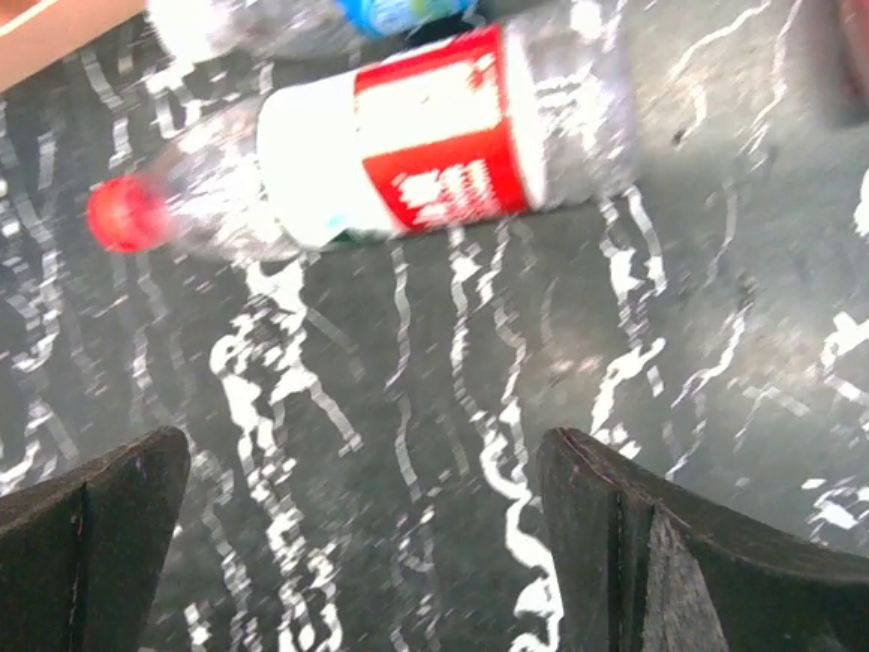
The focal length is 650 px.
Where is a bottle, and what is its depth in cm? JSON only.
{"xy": [472, 131], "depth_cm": 20.4}
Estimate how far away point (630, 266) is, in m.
0.26
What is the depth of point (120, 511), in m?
0.11
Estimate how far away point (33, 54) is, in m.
0.31
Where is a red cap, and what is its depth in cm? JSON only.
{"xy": [128, 216], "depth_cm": 28.1}
